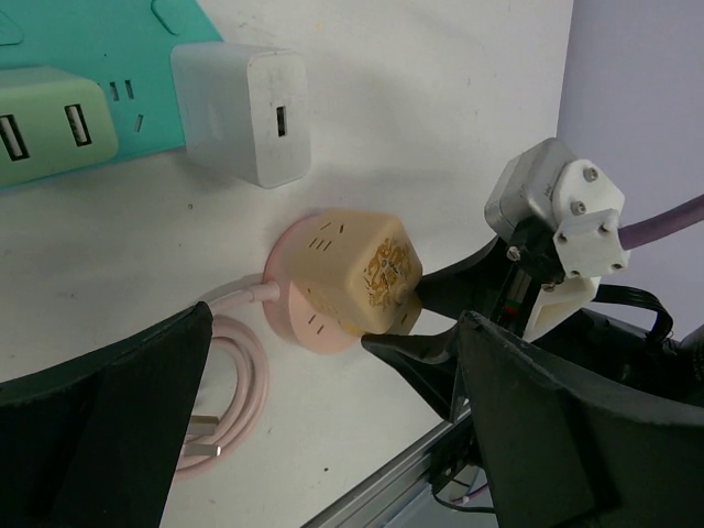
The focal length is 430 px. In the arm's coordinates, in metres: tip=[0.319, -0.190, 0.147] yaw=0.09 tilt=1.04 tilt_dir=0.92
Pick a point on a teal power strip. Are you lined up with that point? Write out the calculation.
Teal power strip: pixel (116, 43)
Where the gripper would land, going straight down: (155, 265)
Offset right in the image ≈ -0.027 m
Offset up in the image ≈ 0.100 m
Image right, in the arm's axes = (cos(yaw), sin(yaw)) = (cos(0.09), sin(0.09)) = (0.996, 0.090)
Image up, in the arm's axes = (-sin(yaw), cos(yaw)) = (-0.090, 0.996)
Move = offset right × image right + offset up × image up = -0.027 × (0.996, 0.090) + 0.100 × (-0.090, 0.996) = (-0.036, 0.097) m
Goal = tip + move = (0.319, -0.190) + (-0.036, 0.097) = (0.283, -0.093) m
Length of the move = √((-0.036)² + 0.097²) = 0.103 m
Lined up (within 0.02 m)? 0.103 ≥ 0.02, so no
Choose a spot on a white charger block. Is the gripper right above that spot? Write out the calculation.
White charger block: pixel (243, 94)
Where the gripper would land, going straight down: (155, 265)
Offset right in the image ≈ 0.000 m
Offset up in the image ≈ 0.078 m
Image right, in the arm's axes = (cos(yaw), sin(yaw)) = (cos(0.09), sin(0.09)) = (0.996, 0.090)
Image up, in the arm's axes = (-sin(yaw), cos(yaw)) = (-0.090, 0.996)
Move = offset right × image right + offset up × image up = 0.000 × (0.996, 0.090) + 0.078 × (-0.090, 0.996) = (-0.007, 0.078) m
Goal = tip + move = (0.319, -0.190) + (-0.007, 0.078) = (0.312, -0.112) m
Length of the move = √((-0.007)² + 0.078²) = 0.078 m
Lined up (within 0.02 m)? 0.078 ≥ 0.02, so no
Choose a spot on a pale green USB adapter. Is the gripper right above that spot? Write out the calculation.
Pale green USB adapter: pixel (57, 129)
Where the gripper would land, going straight down: (155, 265)
Offset right in the image ≈ -0.062 m
Offset up in the image ≈ 0.061 m
Image right, in the arm's axes = (cos(yaw), sin(yaw)) = (cos(0.09), sin(0.09)) = (0.996, 0.090)
Image up, in the arm's axes = (-sin(yaw), cos(yaw)) = (-0.090, 0.996)
Move = offset right × image right + offset up × image up = -0.062 × (0.996, 0.090) + 0.061 × (-0.090, 0.996) = (-0.067, 0.055) m
Goal = tip + move = (0.319, -0.190) + (-0.067, 0.055) = (0.252, -0.135) m
Length of the move = √((-0.067)² + 0.055²) = 0.087 m
Lined up (within 0.02 m)? 0.087 ≥ 0.02, so no
